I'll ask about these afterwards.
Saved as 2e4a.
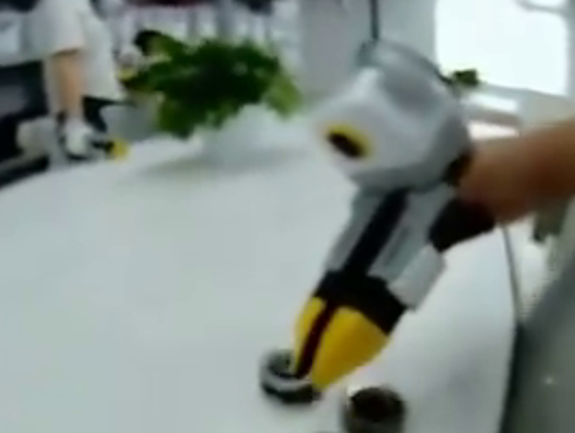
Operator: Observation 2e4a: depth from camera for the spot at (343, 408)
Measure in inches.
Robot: 10.2 inches
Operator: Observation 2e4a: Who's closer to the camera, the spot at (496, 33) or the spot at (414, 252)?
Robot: The spot at (414, 252)
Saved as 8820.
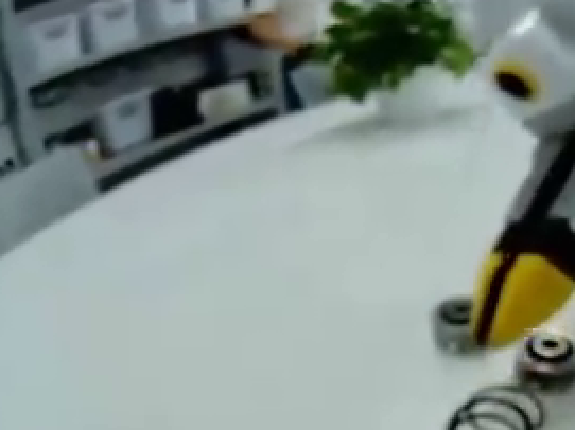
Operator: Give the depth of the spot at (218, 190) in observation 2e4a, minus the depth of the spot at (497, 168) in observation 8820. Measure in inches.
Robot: 8.8 inches
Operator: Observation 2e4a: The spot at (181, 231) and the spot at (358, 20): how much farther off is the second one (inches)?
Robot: 163.8 inches
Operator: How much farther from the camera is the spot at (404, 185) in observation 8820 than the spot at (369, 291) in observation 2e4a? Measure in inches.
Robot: 13.7 inches
